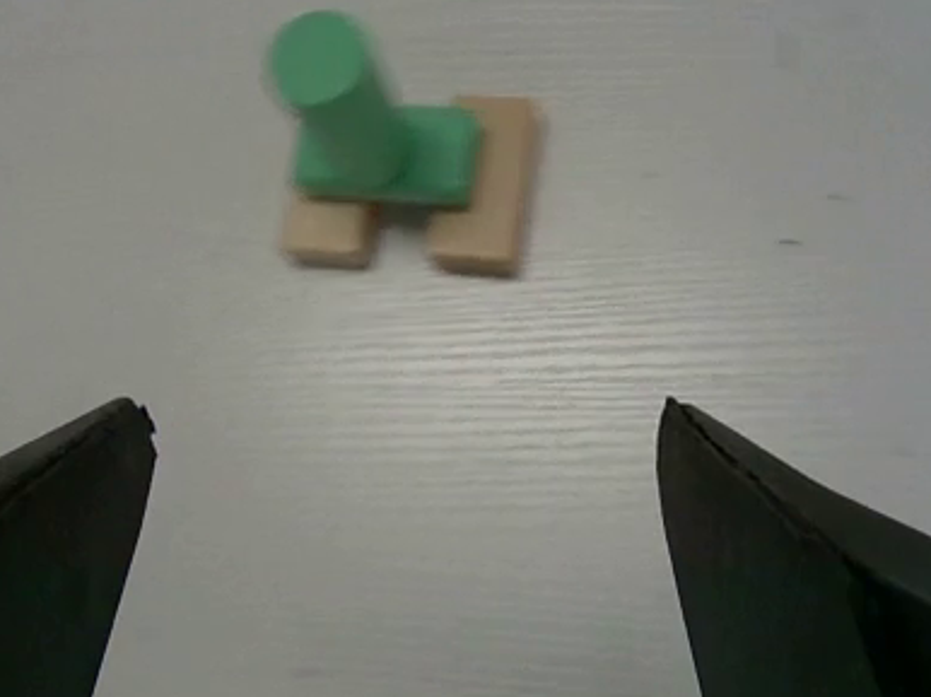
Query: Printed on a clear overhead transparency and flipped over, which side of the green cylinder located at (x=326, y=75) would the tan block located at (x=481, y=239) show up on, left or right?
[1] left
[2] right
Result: 1
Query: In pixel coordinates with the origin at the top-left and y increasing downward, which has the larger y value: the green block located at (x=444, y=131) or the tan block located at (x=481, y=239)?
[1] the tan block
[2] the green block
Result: 1
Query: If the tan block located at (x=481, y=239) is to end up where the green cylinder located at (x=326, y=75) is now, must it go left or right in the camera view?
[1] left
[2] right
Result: 1
